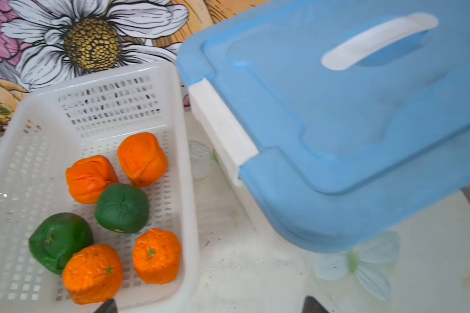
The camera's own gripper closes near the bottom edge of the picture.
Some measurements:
The left/right gap between the gripper fingers and the white basket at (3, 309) measures twenty-three centimetres left.
Centering the tool tip on the lid calls for a sideways translation of thirteen centimetres right.
The approach depth from the fingertips to the white basket is about nine centimetres.
In the gripper frame, the vertical correction needed to align with the lid is eight centimetres up.
